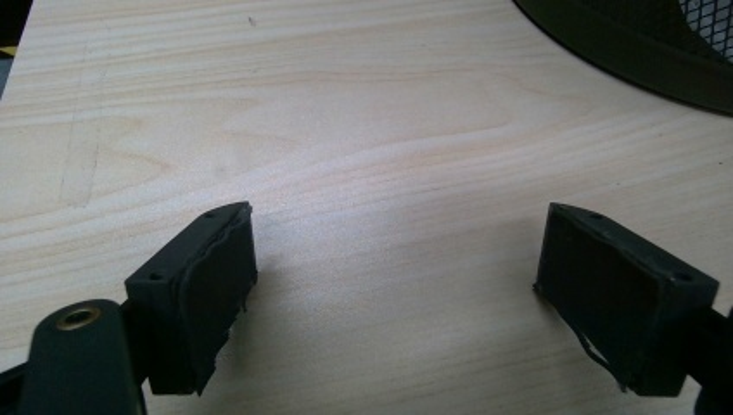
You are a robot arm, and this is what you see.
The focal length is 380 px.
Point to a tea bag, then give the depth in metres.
No tea bag in view
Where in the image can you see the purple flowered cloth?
Not found
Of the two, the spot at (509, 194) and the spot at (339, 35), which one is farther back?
The spot at (339, 35)
